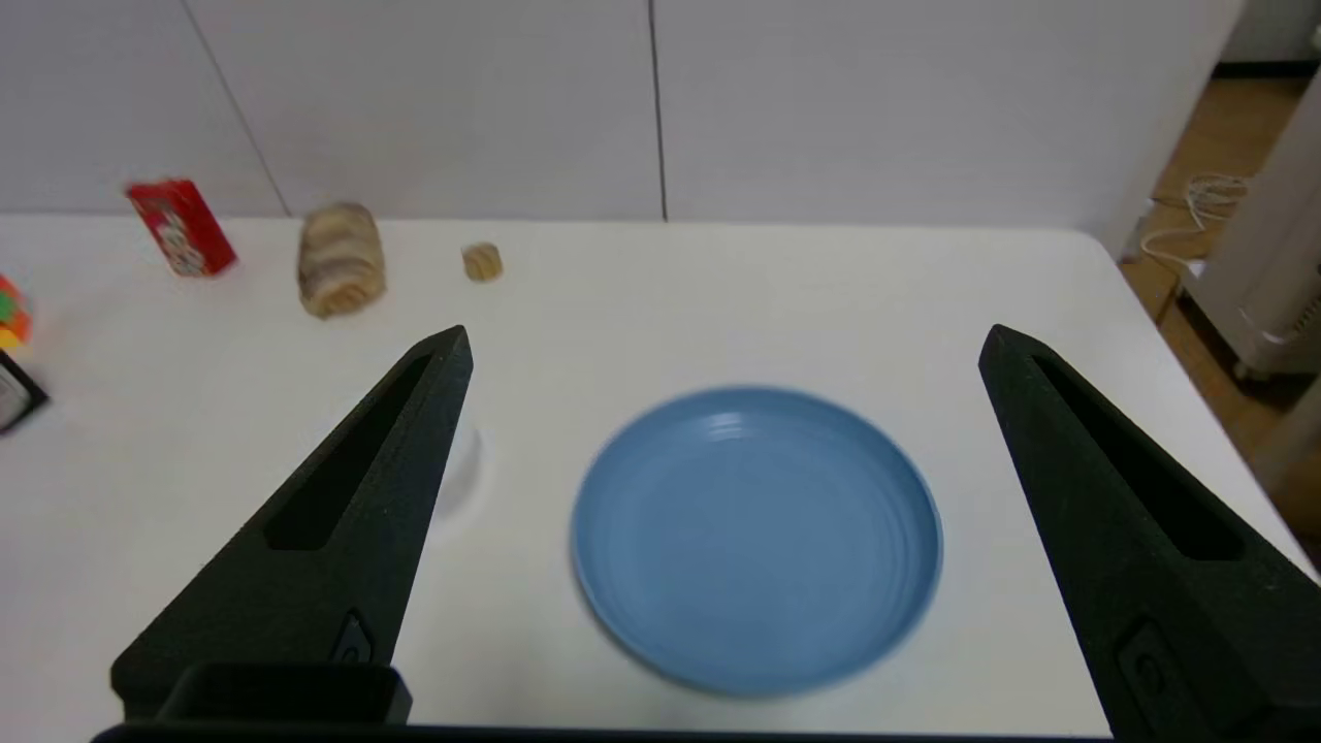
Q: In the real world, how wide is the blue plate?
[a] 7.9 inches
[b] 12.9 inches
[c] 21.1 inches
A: a
